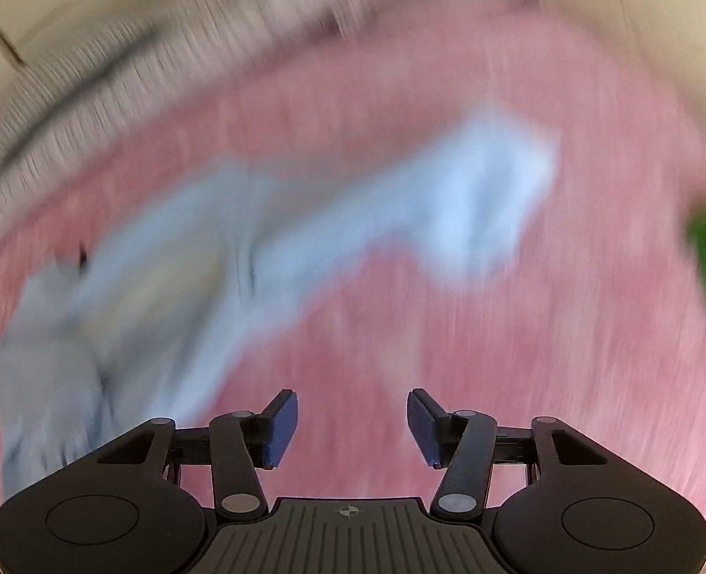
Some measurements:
Where along the depth axis is the surface at (335,50), counting from the camera?
From the lens, the surface at (335,50) is about 492 mm away.

How far does the surface at (104,379) lie from the point of view of this shot?
The depth at the surface at (104,379) is 310 mm.

Give the depth of the surface at (329,342) relative to the camera.
The estimated depth of the surface at (329,342) from the camera is 297 mm.

Estimate the extra distance from the camera to the surface at (69,197) compared with the surface at (227,211).
The extra depth of the surface at (69,197) over the surface at (227,211) is 80 mm.

How much further from the lens than the surface at (631,393) is the surface at (146,341)?
The extra depth of the surface at (146,341) over the surface at (631,393) is 92 mm.

